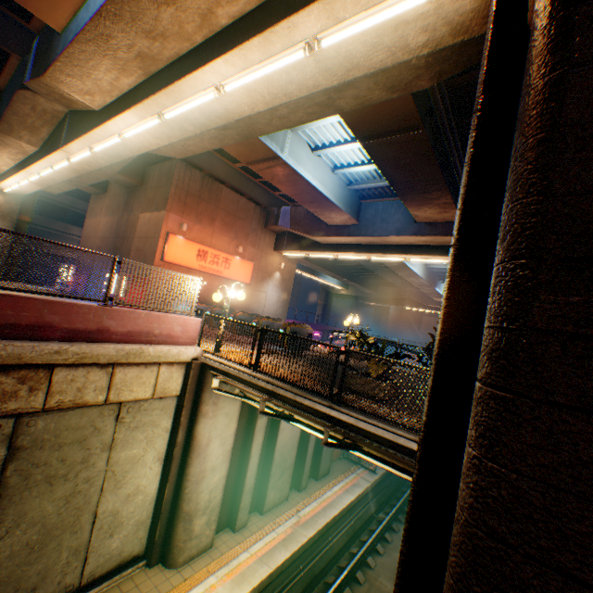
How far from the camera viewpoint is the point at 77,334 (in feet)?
22.3

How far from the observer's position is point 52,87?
9.01 m

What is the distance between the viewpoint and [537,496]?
5.14ft

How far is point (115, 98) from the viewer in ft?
28.5

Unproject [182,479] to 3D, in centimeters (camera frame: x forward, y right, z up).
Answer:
(876, -338, -541)

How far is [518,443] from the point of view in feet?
5.40

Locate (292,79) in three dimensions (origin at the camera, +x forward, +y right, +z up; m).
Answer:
(5.87, -0.08, 4.30)

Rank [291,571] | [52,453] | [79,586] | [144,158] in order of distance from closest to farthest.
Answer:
1. [52,453]
2. [79,586]
3. [291,571]
4. [144,158]

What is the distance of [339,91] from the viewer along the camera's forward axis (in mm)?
6754

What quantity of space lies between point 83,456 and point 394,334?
5569 centimetres

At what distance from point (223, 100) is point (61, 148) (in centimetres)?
882

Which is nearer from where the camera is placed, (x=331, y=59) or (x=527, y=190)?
(x=527, y=190)

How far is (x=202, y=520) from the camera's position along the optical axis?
9.11 meters

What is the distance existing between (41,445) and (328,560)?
36.2ft

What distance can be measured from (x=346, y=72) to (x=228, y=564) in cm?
1317

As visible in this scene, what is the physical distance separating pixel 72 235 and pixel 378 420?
39286mm

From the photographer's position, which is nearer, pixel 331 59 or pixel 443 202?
pixel 331 59

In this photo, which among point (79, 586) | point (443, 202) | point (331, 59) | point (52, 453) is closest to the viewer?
point (331, 59)

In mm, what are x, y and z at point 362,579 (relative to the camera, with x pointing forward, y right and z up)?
(10883, 2432, -10390)

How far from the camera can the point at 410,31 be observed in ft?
14.8

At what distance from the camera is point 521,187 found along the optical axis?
1.88 meters

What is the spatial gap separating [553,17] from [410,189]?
36.9 ft

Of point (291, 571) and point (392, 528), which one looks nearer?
point (291, 571)
